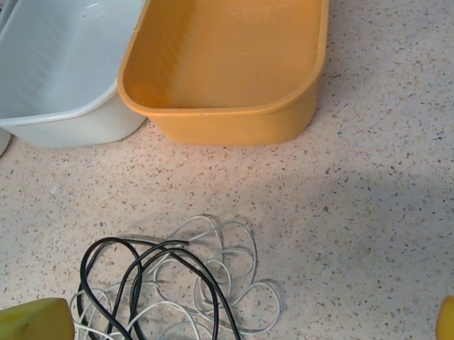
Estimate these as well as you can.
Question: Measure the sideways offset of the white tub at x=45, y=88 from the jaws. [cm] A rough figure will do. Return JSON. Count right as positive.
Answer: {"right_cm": -23}

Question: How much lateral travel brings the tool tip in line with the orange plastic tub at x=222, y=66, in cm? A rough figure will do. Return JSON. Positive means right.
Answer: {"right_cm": -3}

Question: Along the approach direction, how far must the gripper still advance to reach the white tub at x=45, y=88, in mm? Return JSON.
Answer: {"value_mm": 342}

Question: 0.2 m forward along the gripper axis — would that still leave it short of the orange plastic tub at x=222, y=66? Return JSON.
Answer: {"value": true}

